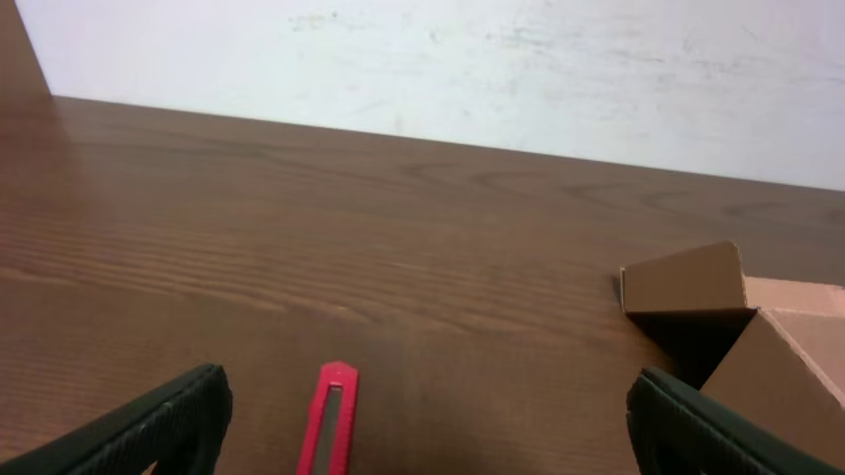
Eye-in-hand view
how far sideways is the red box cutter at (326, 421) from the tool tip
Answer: 5.6 cm left
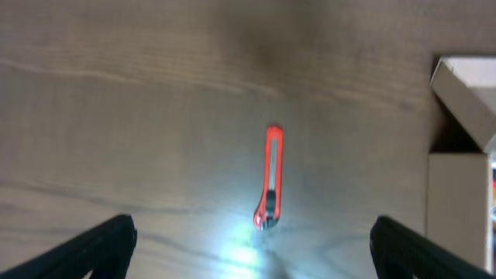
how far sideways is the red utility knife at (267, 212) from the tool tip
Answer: 2.6 cm right
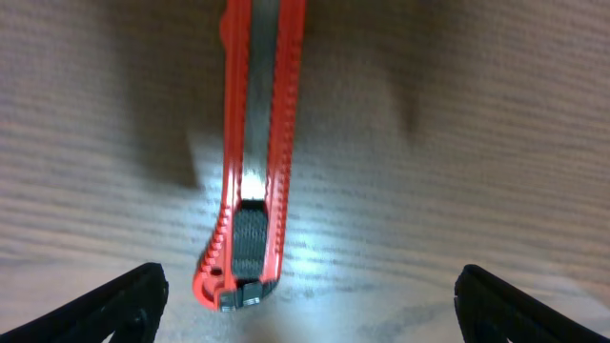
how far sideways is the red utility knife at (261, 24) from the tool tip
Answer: 1.4 cm left
